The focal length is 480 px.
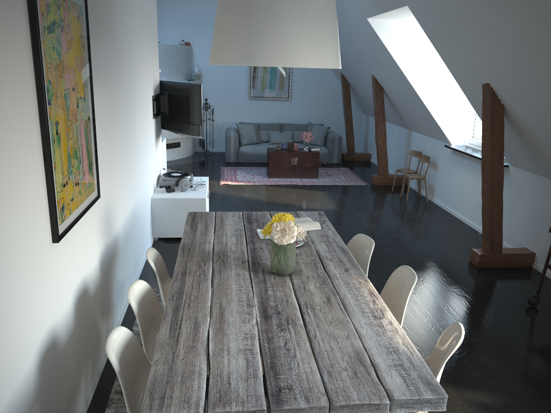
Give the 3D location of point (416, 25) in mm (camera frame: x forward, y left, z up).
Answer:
(6302, -1865, 2398)

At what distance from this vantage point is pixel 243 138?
10040mm

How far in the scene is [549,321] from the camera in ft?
13.0

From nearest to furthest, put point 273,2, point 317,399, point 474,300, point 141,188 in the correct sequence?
point 317,399 → point 273,2 → point 474,300 → point 141,188

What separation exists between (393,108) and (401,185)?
4.47 ft

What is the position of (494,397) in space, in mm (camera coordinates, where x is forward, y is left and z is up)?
(2997, -1377, -1201)

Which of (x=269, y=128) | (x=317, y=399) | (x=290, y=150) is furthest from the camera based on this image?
(x=269, y=128)

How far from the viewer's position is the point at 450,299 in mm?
4263

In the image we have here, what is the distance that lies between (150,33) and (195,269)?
348 centimetres

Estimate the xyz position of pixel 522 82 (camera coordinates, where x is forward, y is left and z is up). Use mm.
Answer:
(3930, -2036, 1026)

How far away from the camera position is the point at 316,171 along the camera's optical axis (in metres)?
8.71

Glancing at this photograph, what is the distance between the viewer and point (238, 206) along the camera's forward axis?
688 centimetres

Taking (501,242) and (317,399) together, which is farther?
(501,242)

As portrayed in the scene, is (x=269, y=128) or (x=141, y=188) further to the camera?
(x=269, y=128)

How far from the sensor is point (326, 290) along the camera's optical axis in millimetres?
2614

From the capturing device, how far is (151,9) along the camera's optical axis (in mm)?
5332

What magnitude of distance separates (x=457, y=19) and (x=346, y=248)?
7.82 ft

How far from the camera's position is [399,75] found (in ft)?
22.0

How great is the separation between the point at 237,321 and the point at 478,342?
2223 mm

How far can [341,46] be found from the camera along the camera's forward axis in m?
8.44

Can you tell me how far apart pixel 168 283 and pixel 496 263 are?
3492mm

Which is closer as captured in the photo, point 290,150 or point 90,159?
point 90,159

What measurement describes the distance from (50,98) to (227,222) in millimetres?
1790
